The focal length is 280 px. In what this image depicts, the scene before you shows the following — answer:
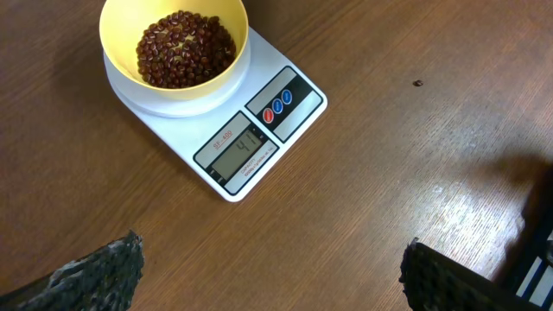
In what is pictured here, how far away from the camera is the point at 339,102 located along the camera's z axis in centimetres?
32.2

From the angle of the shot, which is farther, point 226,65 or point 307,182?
point 307,182

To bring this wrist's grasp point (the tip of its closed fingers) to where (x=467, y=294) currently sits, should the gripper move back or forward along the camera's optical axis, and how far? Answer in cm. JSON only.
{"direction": "back", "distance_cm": 2.7}

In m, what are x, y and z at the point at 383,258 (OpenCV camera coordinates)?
(0.109, 0.105, 0.286)

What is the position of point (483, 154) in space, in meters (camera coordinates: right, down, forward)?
(0.243, -0.002, 0.326)

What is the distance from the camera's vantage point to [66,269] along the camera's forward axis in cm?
6.9

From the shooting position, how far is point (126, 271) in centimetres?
8.5

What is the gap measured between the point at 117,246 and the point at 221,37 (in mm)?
242

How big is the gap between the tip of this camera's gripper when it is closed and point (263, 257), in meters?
0.19

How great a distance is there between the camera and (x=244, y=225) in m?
0.28

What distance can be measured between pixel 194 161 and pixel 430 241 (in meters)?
0.26

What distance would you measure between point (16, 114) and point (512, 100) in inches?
22.29

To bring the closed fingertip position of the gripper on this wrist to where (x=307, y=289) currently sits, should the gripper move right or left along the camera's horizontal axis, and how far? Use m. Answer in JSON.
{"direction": "right", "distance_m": 0.031}

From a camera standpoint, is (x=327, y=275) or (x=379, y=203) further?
(x=379, y=203)

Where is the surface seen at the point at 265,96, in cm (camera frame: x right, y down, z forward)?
(-1.1, -6.2, 29.2)

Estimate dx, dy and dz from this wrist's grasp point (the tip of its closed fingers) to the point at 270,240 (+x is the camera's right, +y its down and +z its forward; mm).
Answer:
(-6, 50, 184)

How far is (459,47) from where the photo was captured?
358 millimetres

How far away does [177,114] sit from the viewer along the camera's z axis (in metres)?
0.27

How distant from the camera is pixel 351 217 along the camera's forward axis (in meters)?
0.29

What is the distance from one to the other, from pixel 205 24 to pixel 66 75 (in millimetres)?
163

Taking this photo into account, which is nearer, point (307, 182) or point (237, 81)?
point (237, 81)

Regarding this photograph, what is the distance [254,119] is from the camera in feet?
0.94

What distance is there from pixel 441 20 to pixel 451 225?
0.865 ft

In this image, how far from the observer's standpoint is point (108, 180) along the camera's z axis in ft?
0.91

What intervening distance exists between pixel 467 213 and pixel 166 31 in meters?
0.37
